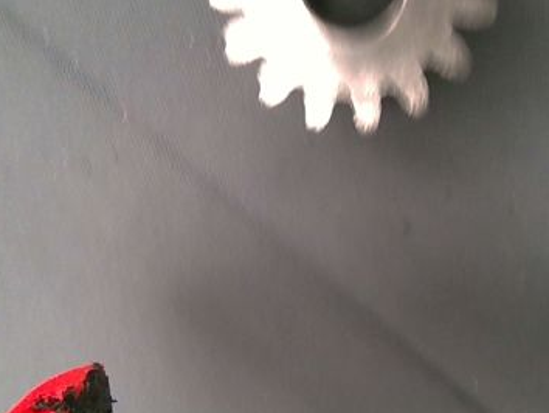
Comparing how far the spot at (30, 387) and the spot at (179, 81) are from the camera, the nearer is the spot at (179, 81).
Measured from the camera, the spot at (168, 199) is 12.7 cm away.
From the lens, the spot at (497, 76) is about 11.2 cm away.
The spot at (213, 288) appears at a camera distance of 13.3 cm.
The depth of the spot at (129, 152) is 12.5 cm.
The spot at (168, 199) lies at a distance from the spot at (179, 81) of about 2.4 cm.
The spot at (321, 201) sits 12.4 cm from the camera.
